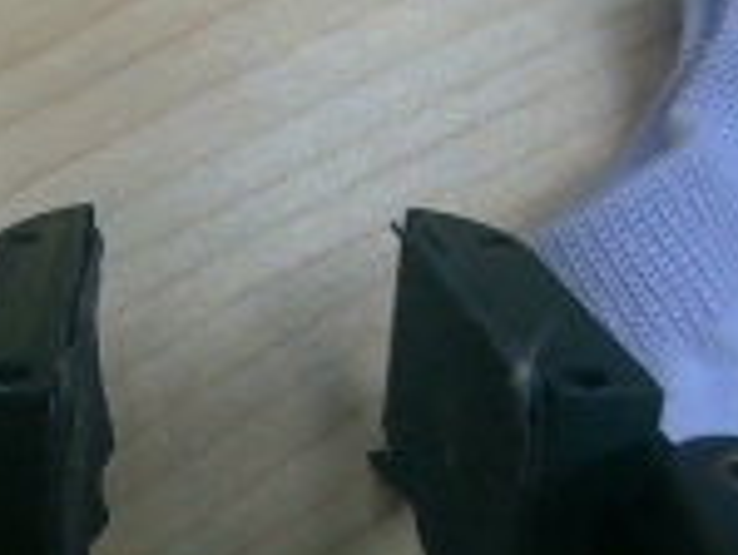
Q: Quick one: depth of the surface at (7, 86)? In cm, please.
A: Around 12.2 cm.
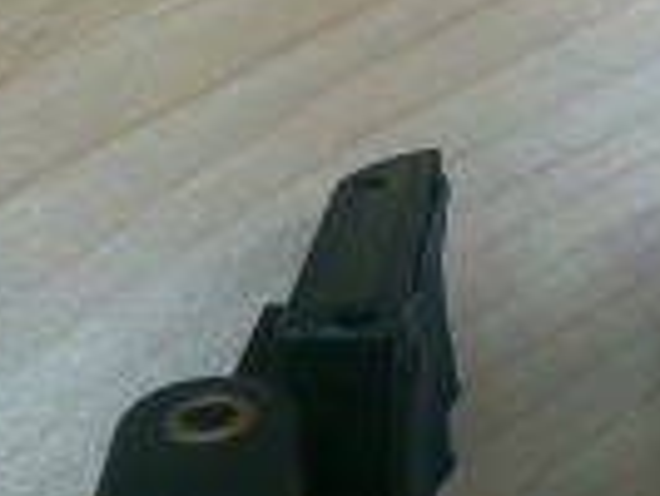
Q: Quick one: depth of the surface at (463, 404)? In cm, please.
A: Around 11.0 cm.
